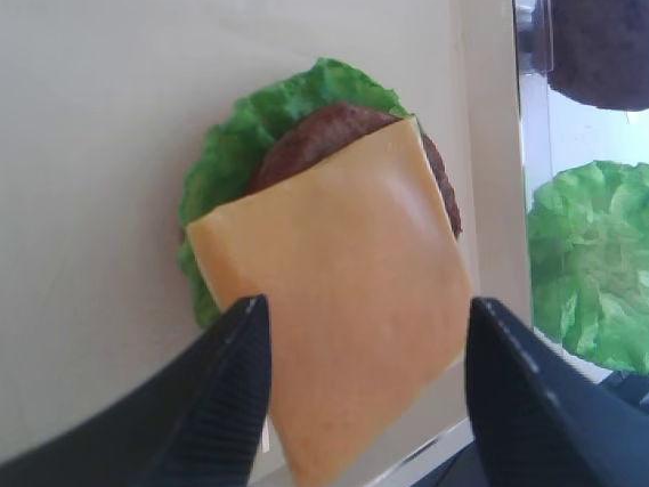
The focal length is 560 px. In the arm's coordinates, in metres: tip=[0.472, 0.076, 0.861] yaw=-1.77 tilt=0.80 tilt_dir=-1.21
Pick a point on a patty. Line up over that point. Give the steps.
Patty: at (335, 124)
Spot straight below the gripper: (285, 299)
Gap right in the picture ≈ 0.024 m
Gap up in the picture ≈ 0.049 m
Picture right, in the arm's axes = (cos(yaw), sin(yaw)) = (cos(-1.77), sin(-1.77)) = (-0.198, -0.980)
Picture up, in the arm's axes = (-sin(yaw), cos(yaw)) = (0.980, -0.198)
Move = gap right × picture right + gap up × picture up = 0.024 × (-0.198, -0.980) + 0.049 × (0.980, -0.198) = (0.043, -0.033) m
Target = tip + move = (0.472, 0.076) + (0.043, -0.033) = (0.515, 0.043) m
Length of the move = √(0.043² + (-0.033)²) = 0.054 m
Lined up before the move (within 0.02 m)? 0.054 ≥ 0.02, so no
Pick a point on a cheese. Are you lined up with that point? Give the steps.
Cheese: at (348, 244)
Spot straight below the gripper: (285, 299)
Gap right in the picture ≈ 0.022 m
Gap up in the picture ≈ 0.013 m
Picture right, in the arm's axes = (cos(yaw), sin(yaw)) = (cos(-1.77), sin(-1.77)) = (-0.198, -0.980)
Picture up, in the arm's axes = (-sin(yaw), cos(yaw)) = (0.980, -0.198)
Move = gap right × picture right + gap up × picture up = 0.022 × (-0.198, -0.980) + 0.013 × (0.980, -0.198) = (0.008, -0.024) m
Target = tip + move = (0.472, 0.076) + (0.008, -0.024) = (0.480, 0.052) m
Length of the move = √(0.008² + (-0.024)²) = 0.025 m
Lined up (within 0.02 m)? 0.025 ≥ 0.02, so no
